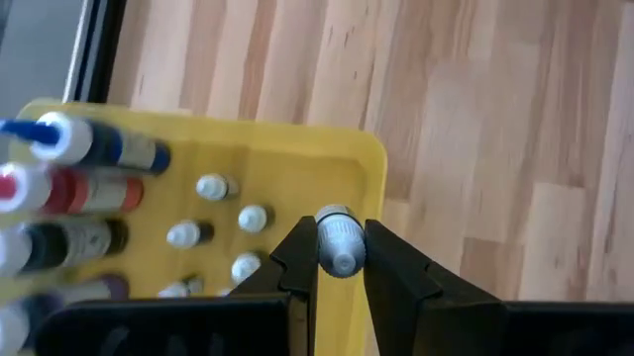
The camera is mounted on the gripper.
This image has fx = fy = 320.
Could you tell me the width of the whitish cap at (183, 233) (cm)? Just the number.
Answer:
2.1
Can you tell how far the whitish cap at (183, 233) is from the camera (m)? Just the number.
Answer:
0.229
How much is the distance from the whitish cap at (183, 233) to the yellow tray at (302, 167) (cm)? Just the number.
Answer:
10.2
